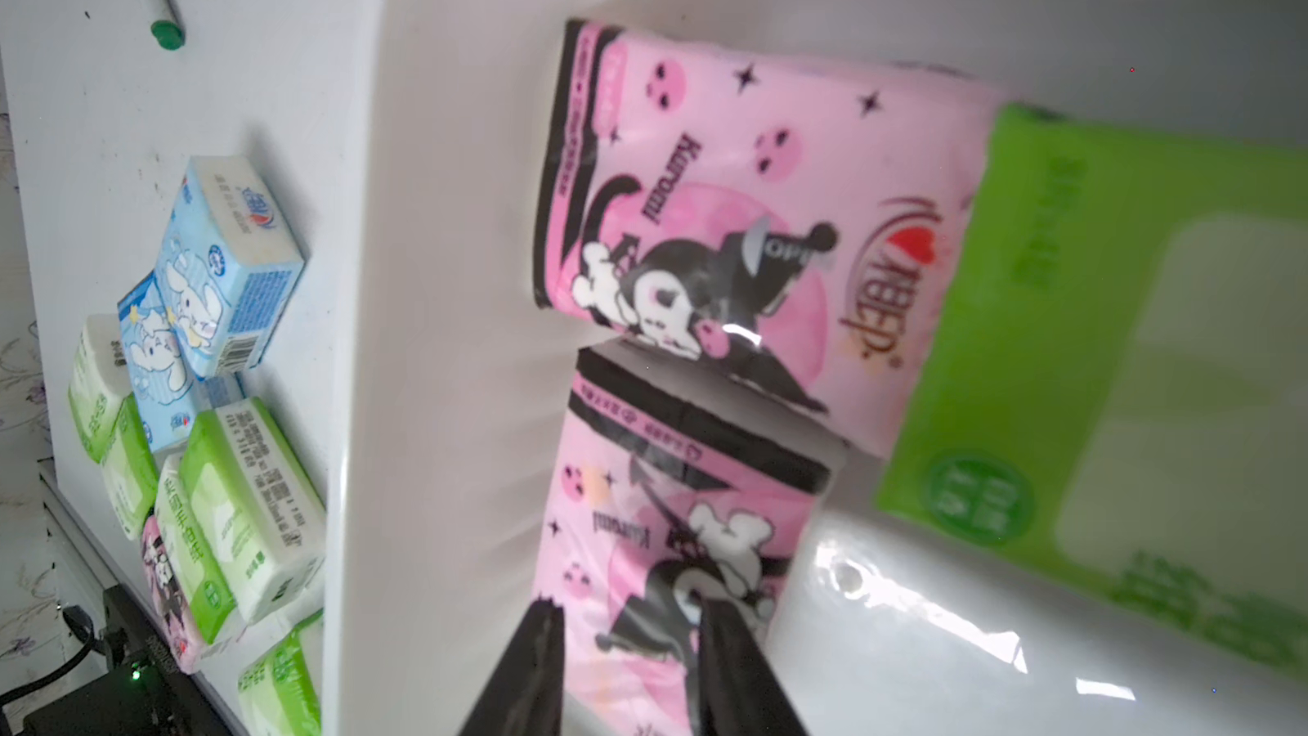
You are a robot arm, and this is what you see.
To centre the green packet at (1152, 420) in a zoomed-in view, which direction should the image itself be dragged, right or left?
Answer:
left
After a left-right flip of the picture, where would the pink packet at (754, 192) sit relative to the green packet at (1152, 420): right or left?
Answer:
right
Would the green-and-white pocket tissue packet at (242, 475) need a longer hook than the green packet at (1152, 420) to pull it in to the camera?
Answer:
yes
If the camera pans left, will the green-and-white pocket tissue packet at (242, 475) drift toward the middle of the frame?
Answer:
yes
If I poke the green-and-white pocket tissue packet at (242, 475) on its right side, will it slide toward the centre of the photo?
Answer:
no
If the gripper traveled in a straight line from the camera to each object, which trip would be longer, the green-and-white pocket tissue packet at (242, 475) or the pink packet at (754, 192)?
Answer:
the green-and-white pocket tissue packet
